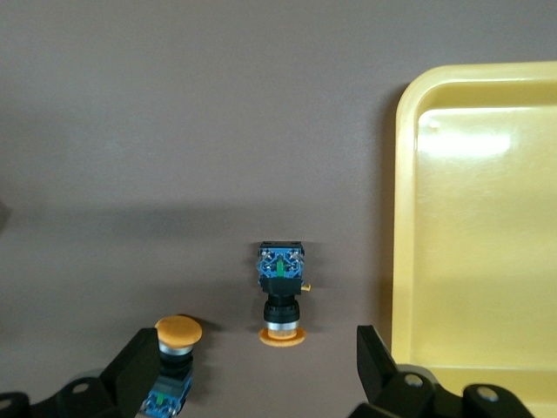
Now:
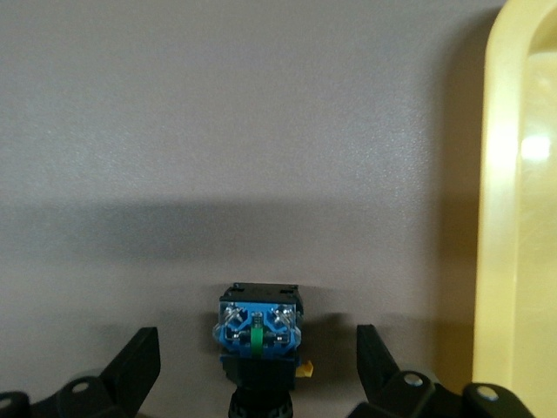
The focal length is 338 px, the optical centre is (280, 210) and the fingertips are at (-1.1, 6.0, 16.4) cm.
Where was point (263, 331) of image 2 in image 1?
[283, 263]
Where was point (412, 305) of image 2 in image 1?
[365, 251]
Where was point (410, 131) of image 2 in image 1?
[363, 152]
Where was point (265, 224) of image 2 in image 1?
[281, 206]
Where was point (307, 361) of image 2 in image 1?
[307, 283]
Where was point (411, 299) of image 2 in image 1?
[365, 247]
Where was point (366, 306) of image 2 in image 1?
[340, 252]
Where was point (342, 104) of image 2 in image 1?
[324, 136]
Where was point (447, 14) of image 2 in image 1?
[382, 85]
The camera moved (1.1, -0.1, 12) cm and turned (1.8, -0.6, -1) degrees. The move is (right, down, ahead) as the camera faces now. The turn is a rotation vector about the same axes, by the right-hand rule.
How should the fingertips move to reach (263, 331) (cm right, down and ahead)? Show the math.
In image 1: (283, 263)
Lens distortion: small
Corrected for the turn = (283, 263) rotated by (-1.8, 0.6, 1) degrees = (286, 274)
Parallax in y = 274 - 331 = -57 px
Pixels from centre = 274 - 210 = 64 px
Depth = (focal length * move down - pixels from centre * move ahead) / parallax = (338 * (-0.1) - 64 * 12) / (-57) = (-33.8 - 768) / (-57) = -801.8 / (-57) = 14.1 cm
Right of the camera = (x - centre x) * depth / focal length = (263 - 280) * 14.1 / 338 = -0.7 cm
Down from the camera = (y - centre y) * depth / focal length = (331 - 210) * 14.1 / 338 = 5.0 cm
From the fingertips = (right, down, depth) - fingertips = (-0.7, 5.0, 14.1) - (-1.1, 6.0, 16.4) = (0.4, -1.0, -2.3) cm
Between the fingers? maybe
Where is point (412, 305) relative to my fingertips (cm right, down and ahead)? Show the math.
In image 1: (365, 251)
Lens distortion: small
Corrected for the turn = (365, 251) rotated by (-1.8, 0.6, 1) degrees = (368, 263)
Parallax in x = 368 - 412 = -44 px
Pixels from centre = 368 - 280 = 88 px
Depth = (focal length * move right - pixels from centre * move ahead) / parallax = (338 * 1.1 - 88 * 12) / (-44) = (371.8 - 1056) / (-44) = -684.2 / (-44) = 15.6 cm
Right of the camera = (x - centre x) * depth / focal length = (412 - 280) * 15.6 / 338 = 6.1 cm
Down from the camera = (y - centre y) * depth / focal length = (305 - 210) * 15.6 / 338 = 4.4 cm
From the fingertips = (right, down, depth) - fingertips = (6.1, 4.4, 15.6) - (-1.1, 6.0, 16.4) = (7.2, -1.6, -0.8) cm
Between the fingers? no
